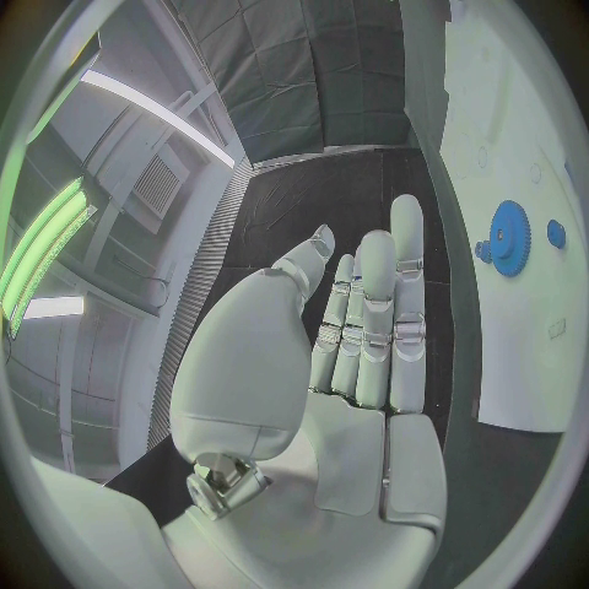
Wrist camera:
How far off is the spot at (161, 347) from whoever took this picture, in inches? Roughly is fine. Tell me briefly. Seen from the camera, the spot at (161, 347) lies at a depth of 43 in.
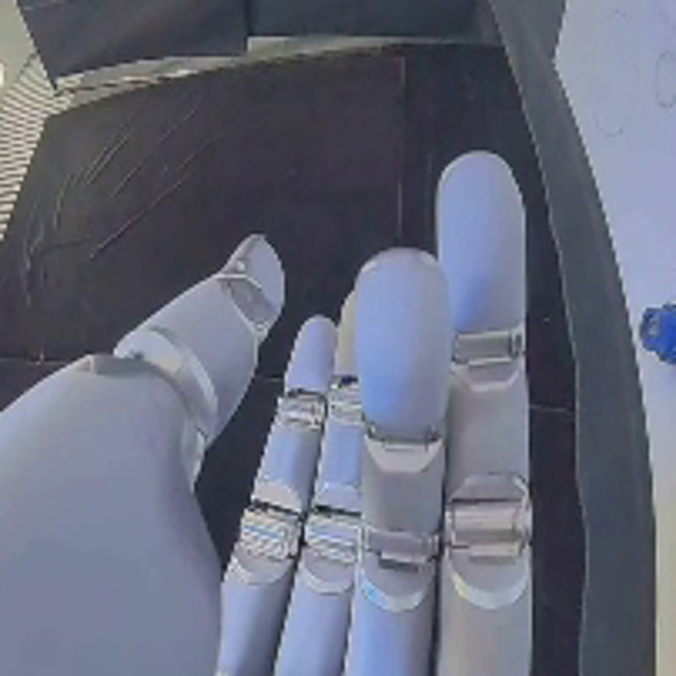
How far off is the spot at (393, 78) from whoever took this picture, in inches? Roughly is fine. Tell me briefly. Seen from the camera, the spot at (393, 78) lies at a depth of 44 in.
